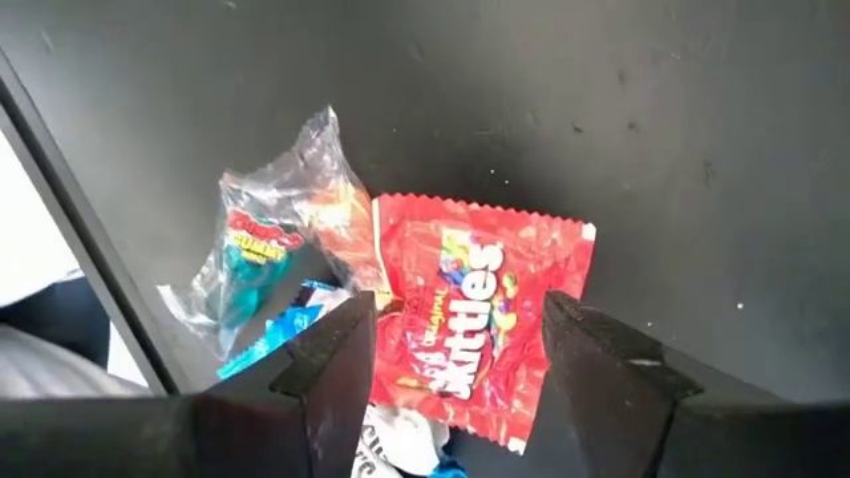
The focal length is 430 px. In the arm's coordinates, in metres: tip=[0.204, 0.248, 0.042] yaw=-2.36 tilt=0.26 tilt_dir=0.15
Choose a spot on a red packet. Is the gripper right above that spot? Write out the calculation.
Red packet: pixel (465, 312)
Where the gripper would land: (474, 281)
Gap right in the image ≈ -0.002 m
Gap up in the image ≈ -0.009 m
Image right, in the arm's axes = (cos(yaw), sin(yaw)) = (cos(-2.36), sin(-2.36)) = (-0.710, -0.704)
Image up, in the arm's axes = (-sin(yaw), cos(yaw)) = (0.704, -0.710)
Move = gap right × image right + gap up × image up = -0.002 × (-0.710, -0.704) + (-0.009) × (0.704, -0.710) = (-0.005, 0.008) m
New position = tip + move = (0.204, 0.248) + (-0.005, 0.008) = (0.199, 0.256) m
Distance to move = √((-0.005)² + 0.008²) = 0.009 m
Lined up (within 0.02 m)? 0.009 < 0.02, so yes
